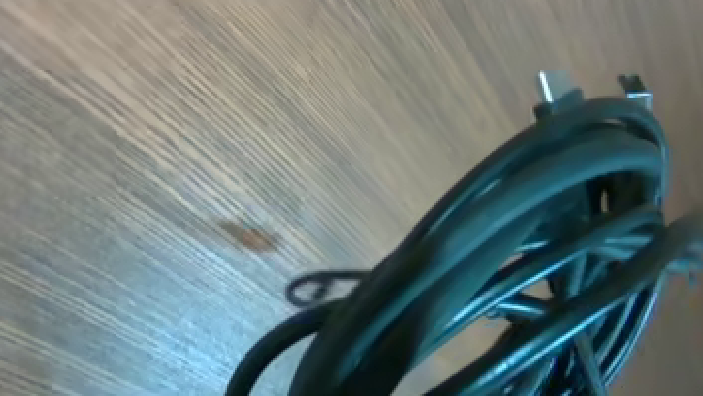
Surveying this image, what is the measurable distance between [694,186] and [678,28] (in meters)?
0.156

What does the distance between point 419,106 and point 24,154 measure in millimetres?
195

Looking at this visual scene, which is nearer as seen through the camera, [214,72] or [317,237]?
[214,72]

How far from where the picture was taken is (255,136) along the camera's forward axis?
277 millimetres

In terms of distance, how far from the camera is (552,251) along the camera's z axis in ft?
0.379

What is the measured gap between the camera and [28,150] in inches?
8.48

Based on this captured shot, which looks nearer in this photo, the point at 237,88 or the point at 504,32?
the point at 237,88

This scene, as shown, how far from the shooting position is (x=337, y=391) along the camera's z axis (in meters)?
0.088

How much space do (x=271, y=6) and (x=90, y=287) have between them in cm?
13.5

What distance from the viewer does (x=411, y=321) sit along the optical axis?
9.4 centimetres

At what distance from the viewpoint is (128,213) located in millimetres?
244

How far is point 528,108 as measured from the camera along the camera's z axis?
1.327 ft

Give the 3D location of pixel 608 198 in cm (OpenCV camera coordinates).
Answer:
(4.9, 0.0, 12.8)

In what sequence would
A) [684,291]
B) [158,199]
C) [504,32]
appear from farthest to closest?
[684,291] → [504,32] → [158,199]

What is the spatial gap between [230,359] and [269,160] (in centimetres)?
9.3

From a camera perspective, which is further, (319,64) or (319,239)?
(319,239)

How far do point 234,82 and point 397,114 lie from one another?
9.7 cm

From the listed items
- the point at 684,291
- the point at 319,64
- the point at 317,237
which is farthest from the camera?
the point at 684,291

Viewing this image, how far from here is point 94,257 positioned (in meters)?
0.238

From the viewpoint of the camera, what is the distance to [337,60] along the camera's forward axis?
0.298m

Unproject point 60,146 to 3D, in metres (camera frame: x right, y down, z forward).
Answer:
(-0.103, -0.018, 0.222)

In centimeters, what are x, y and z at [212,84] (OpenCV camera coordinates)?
(-5.6, -4.5, 25.8)
